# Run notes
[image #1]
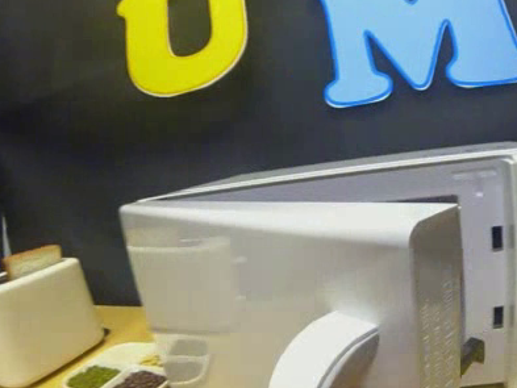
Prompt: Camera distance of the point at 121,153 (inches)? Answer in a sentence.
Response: Its depth is about 32.5 inches.

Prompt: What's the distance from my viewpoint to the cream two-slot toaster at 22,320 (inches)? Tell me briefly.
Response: Close to 19.9 inches.

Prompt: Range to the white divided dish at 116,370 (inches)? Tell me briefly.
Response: 19.9 inches from the camera.

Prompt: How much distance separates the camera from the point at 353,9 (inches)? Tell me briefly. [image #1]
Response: Depth: 24.8 inches.

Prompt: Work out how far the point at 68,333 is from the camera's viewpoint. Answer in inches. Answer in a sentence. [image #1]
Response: It's roughly 22.9 inches from the lens.

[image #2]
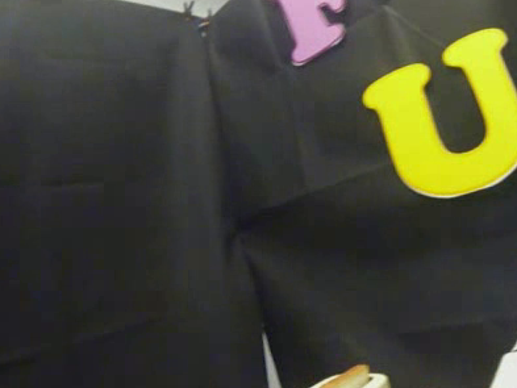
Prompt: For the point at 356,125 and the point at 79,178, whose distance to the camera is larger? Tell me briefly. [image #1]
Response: The point at 79,178, by depth.

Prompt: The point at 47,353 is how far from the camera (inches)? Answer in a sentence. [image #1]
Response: It's 20.8 inches away.

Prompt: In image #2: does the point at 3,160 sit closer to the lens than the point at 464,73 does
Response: Nope

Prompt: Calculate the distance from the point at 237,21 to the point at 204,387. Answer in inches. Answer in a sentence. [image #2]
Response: That's roughly 43.8 inches.

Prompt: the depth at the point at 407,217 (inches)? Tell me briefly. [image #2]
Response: 30.3 inches.

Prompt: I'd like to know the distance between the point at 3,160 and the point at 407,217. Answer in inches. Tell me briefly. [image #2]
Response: Roughly 32.6 inches.

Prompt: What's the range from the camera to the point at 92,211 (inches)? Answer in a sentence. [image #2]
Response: I'd say 34.5 inches.

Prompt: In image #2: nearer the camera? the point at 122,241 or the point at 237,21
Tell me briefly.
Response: Should be the point at 122,241.

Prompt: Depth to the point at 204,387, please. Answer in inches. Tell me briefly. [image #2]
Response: About 33.9 inches from the camera.

